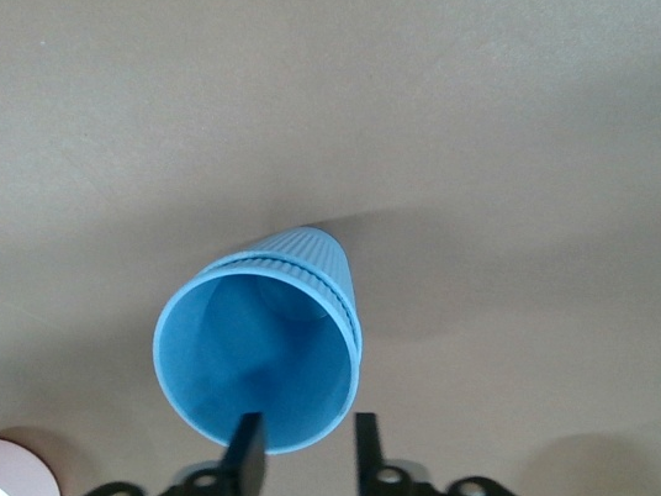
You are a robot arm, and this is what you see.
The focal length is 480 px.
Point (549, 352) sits 30.2 centimetres from the camera.
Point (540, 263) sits 28.8 centimetres from the camera.
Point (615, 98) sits 25.9 centimetres from the camera.
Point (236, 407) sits 18.9 centimetres from the camera.
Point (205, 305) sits 20.6 centimetres from the camera.
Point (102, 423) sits 36.0 centimetres from the camera.
